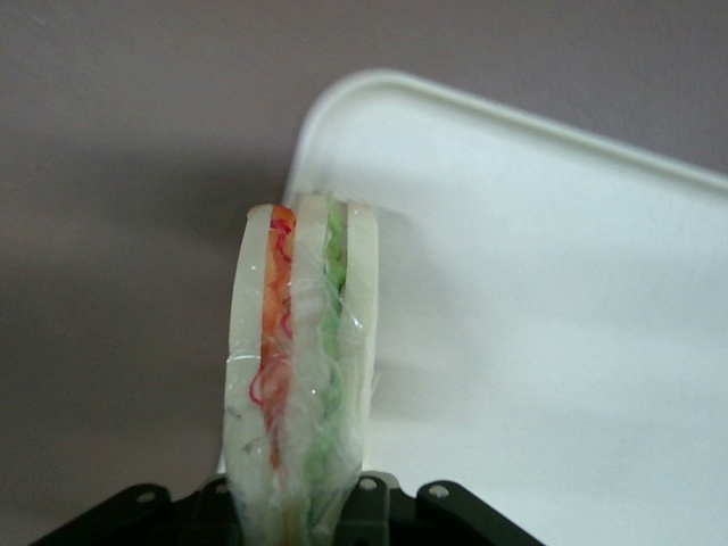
### The surface at [584, 55] and the sandwich at pixel [302, 364]: which of them is farther from the lens? Answer in a sentence.
The surface at [584, 55], it's more distant.

### Quick one: depth of the surface at [217, 155] (inches)? Answer in a sentence.
The depth is 7.9 inches.

### Along the viewing direction, how far away is the surface at [179, 208] (inches)? Tell me briefly.
Looks like 8.1 inches.

### Estimate depth: the surface at [526, 509]. In inches, please. Answer in a sentence.
I'd say 9.1 inches.

### Camera distance of the surface at [229, 196] (inches)? Tell me briefly.
8.0 inches from the camera.

